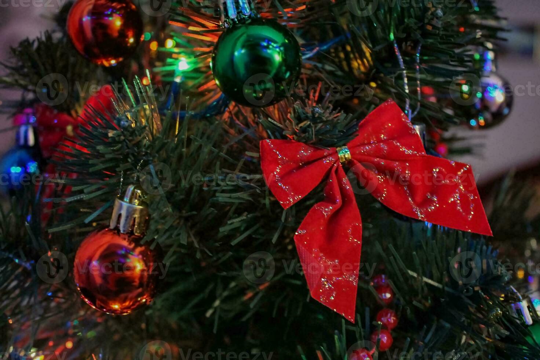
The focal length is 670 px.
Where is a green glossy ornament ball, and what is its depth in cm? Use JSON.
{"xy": [257, 62], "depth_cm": 22.4}
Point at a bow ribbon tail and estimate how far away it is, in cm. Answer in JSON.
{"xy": [332, 246], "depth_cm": 22.5}
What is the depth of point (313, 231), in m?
0.224
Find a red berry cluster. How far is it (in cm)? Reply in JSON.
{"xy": [382, 319], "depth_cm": 25.1}
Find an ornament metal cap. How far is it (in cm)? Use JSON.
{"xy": [130, 212], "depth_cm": 23.2}
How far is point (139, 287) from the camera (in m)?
0.237
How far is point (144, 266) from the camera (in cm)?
23.6
